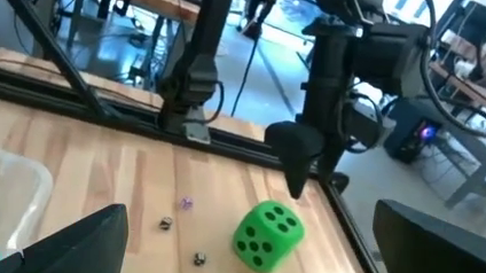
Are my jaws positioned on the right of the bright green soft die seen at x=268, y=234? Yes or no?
no

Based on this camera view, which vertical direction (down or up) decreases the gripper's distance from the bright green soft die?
down

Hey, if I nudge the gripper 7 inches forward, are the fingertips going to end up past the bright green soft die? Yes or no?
no

